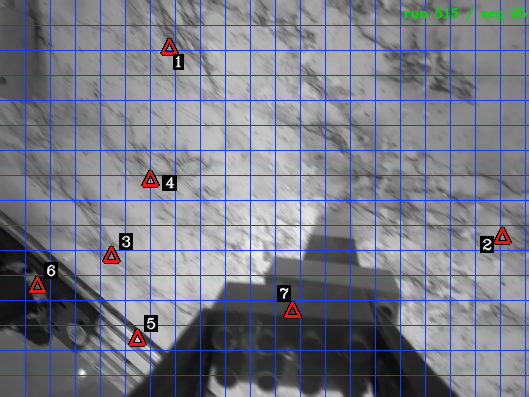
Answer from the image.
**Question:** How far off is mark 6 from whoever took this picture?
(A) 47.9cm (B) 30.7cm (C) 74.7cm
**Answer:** B

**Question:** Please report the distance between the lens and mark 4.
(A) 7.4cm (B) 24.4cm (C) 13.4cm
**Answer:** B

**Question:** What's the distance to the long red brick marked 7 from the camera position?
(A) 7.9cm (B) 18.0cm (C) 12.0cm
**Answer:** A

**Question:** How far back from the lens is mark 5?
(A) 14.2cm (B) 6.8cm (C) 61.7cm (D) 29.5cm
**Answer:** D

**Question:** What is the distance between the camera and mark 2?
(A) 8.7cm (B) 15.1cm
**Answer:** B

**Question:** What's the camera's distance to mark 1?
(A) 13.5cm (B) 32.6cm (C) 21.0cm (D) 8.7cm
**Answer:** C

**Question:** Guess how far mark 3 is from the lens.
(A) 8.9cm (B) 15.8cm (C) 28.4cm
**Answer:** C

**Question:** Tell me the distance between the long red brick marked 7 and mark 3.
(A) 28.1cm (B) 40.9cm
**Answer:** A

